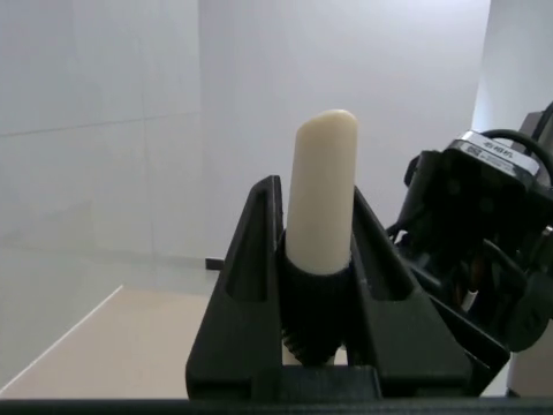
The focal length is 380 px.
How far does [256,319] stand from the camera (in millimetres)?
72

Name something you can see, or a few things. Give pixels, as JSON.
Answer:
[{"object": "white grip", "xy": [323, 185]}]

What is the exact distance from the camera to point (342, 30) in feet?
4.214

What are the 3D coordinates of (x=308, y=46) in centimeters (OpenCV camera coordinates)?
(10.7, -55.4, 129.9)

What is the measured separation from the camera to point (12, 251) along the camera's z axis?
523 millimetres

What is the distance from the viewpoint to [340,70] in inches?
51.31

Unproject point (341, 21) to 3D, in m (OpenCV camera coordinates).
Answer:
(0.221, -0.636, 1.286)

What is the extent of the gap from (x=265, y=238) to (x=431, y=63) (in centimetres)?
138.7

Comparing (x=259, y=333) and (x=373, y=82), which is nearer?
(x=259, y=333)

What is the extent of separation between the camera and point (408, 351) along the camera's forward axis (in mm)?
65

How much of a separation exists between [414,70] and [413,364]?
1.390m

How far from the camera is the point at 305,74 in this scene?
131.8 centimetres

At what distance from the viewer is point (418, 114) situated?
52.76 inches

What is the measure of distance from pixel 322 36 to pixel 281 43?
5.53 inches

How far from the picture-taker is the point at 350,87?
1317mm

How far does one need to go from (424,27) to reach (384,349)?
1.432m
